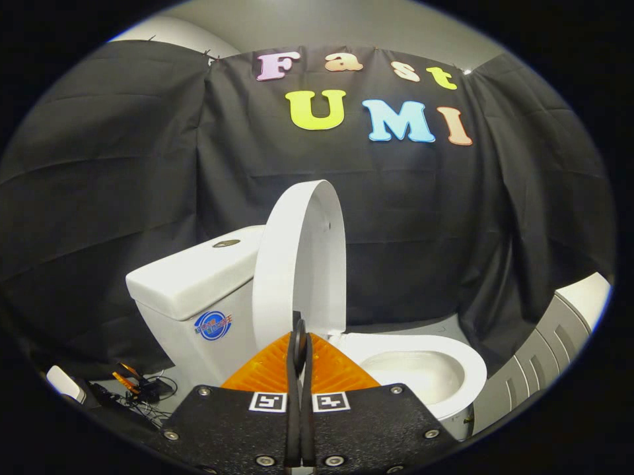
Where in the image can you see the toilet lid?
[298, 256]

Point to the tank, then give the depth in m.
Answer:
(192,280), 0.211 m

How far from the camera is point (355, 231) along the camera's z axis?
1.06m

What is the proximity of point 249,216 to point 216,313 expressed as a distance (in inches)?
36.01

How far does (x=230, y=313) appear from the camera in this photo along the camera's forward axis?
10.21 inches

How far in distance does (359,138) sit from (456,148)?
559mm

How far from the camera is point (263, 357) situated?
10.2 centimetres

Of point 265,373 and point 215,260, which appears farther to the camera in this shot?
point 215,260

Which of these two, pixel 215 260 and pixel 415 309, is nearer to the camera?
pixel 215 260

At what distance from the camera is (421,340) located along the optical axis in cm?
43.5

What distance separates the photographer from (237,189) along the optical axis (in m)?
1.05

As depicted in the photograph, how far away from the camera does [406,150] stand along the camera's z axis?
3.057 ft

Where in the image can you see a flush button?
(225, 243)

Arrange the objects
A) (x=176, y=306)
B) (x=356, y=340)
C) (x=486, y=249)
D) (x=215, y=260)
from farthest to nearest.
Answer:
(x=486, y=249)
(x=356, y=340)
(x=215, y=260)
(x=176, y=306)

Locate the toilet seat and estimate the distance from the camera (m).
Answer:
[456,356], 0.339 m

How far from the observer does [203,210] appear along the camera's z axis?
1.06 meters

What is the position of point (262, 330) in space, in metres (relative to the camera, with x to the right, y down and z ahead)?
(-0.038, 0.076, 0.134)

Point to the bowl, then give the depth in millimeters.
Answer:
(413,372), 400 millimeters

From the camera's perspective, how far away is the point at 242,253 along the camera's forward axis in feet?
1.03

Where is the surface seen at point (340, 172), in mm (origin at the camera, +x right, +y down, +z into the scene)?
(118, -368, 1003)

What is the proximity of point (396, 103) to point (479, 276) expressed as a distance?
1219 millimetres

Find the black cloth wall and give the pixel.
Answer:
(107,198)

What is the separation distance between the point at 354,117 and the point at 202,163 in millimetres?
873
